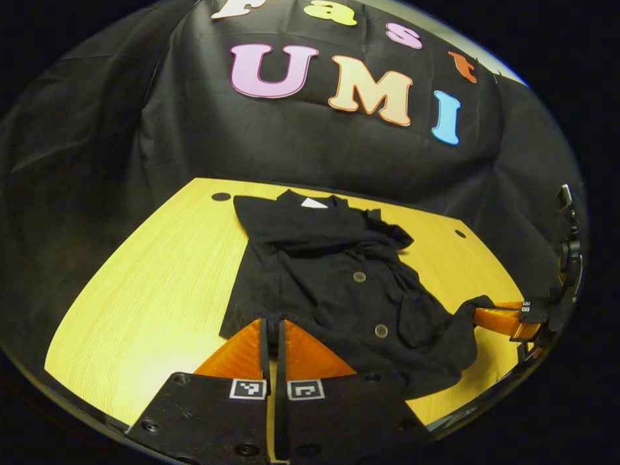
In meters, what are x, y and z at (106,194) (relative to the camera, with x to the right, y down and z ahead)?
(-0.629, -0.143, 0.405)

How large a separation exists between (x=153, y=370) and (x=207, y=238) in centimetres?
26.4

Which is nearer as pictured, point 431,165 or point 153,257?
point 153,257

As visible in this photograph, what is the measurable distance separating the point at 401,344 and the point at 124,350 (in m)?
0.335

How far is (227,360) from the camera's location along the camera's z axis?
81 mm

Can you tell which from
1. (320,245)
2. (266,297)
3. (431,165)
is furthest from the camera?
(431,165)

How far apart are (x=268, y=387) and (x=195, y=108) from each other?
0.857 meters

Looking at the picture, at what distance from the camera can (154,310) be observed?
0.612 feet

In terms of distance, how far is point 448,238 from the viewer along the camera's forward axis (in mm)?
552

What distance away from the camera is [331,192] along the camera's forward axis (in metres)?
0.781

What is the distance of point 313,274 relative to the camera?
29.5cm

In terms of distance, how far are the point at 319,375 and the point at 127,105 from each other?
34.51 inches

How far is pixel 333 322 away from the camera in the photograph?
8.97 inches

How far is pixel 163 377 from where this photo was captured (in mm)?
121

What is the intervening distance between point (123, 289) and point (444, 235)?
2.557 ft

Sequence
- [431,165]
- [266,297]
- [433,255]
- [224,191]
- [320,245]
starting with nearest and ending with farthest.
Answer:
[266,297]
[320,245]
[433,255]
[224,191]
[431,165]

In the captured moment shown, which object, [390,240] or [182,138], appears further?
[182,138]

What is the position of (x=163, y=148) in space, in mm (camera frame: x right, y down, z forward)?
(-562, -387, 607)

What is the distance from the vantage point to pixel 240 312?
0.646ft

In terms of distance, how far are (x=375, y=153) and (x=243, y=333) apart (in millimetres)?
784

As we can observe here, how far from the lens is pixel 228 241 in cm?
33.8

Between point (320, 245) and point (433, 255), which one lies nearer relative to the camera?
point (320, 245)

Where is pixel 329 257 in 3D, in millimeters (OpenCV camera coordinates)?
(32, 46, 334)
